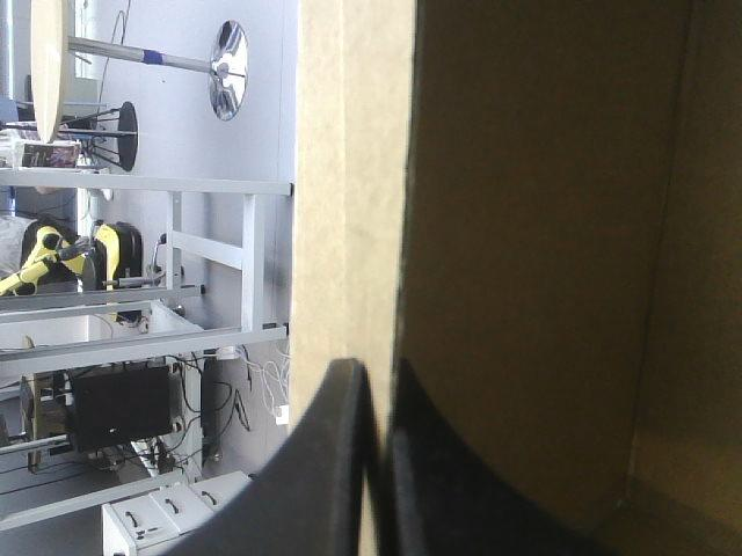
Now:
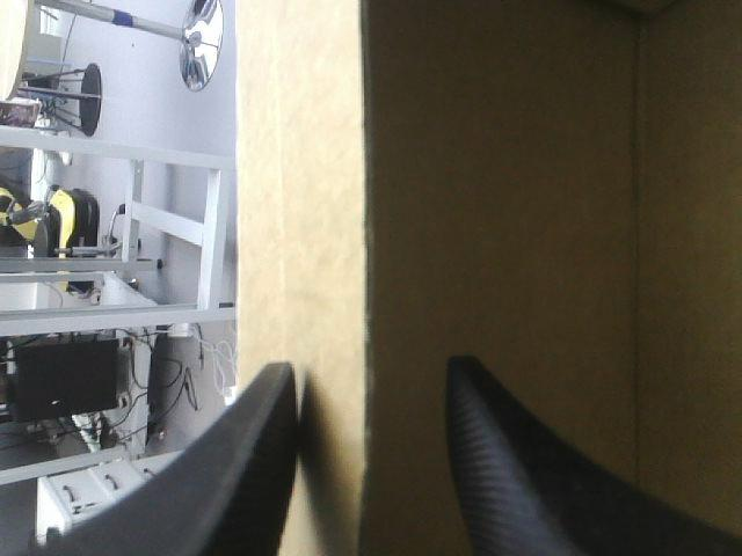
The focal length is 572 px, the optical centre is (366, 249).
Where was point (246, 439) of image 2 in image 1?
on the gripper
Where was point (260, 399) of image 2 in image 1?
on the gripper
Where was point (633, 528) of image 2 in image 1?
on the gripper
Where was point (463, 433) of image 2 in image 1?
on the gripper
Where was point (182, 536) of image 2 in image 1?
on the gripper
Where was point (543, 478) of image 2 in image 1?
on the gripper
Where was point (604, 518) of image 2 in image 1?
on the gripper
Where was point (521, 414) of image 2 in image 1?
on the gripper
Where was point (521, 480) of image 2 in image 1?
on the gripper
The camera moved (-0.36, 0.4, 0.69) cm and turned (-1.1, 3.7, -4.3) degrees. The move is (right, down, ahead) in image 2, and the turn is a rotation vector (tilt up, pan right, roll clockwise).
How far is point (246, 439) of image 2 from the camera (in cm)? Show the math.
In image 1: it moves with the camera, so can't triangulate
Estimated depth ≈ 8.6 cm
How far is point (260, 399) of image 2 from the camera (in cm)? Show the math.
In image 1: it moves with the camera, so can't triangulate
Estimated depth ≈ 9.9 cm
